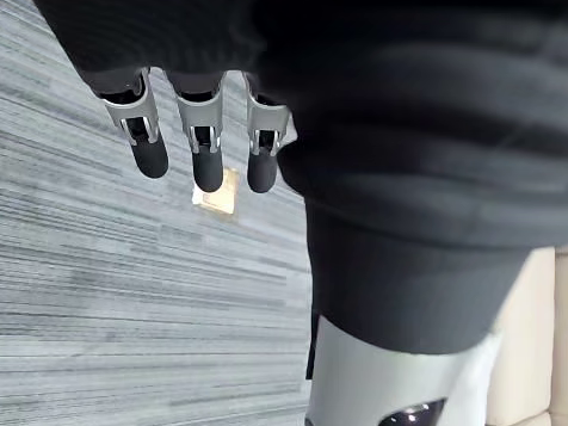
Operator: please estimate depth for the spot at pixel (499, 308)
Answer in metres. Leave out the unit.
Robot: 0.067
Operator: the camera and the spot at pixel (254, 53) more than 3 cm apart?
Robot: yes
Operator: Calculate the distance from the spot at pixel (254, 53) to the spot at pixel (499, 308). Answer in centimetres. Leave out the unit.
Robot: 6.5
